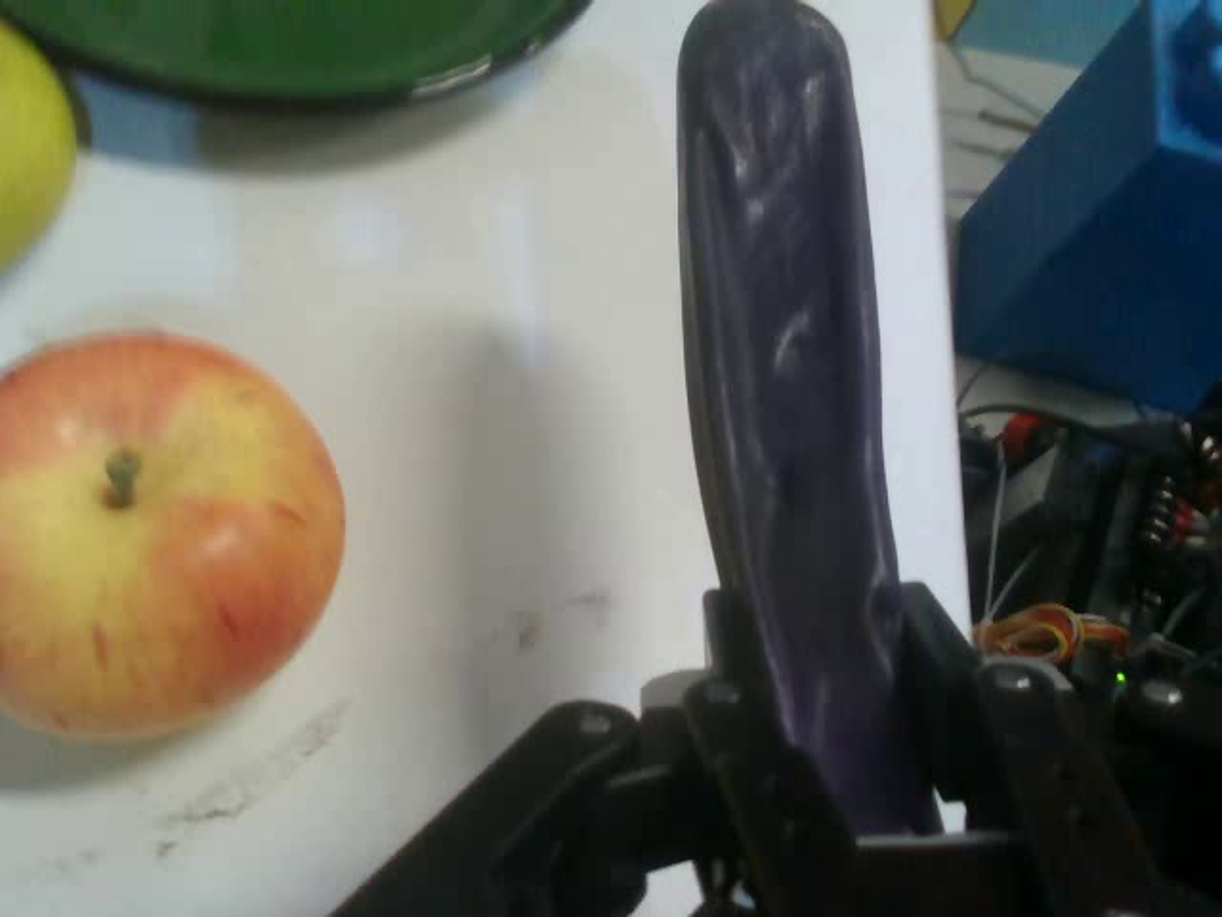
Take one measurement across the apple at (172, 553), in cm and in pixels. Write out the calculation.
Actual size ~ 7.9 cm
Opposite edges: (172, 337), (172, 730)
Size in the image = 730 - 337 = 393 px
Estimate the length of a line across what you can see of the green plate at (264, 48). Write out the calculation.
Actual size ~ 12.5 cm
Opposite edges: (63, 49), (535, 49)
Size in the image = 535 - 63 = 472 px
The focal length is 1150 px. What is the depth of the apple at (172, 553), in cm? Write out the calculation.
Depth = focal length * actual size / size in the image = 1150 * 7.9 / 393 = 23.1 cm
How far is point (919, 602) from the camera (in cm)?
17.1
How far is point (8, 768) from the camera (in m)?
0.258
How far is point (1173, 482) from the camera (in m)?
0.653
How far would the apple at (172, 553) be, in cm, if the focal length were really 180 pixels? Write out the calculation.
Depth = focal length * actual size / size in the image = 180 * 7.9 / 393 = 3.6 cm
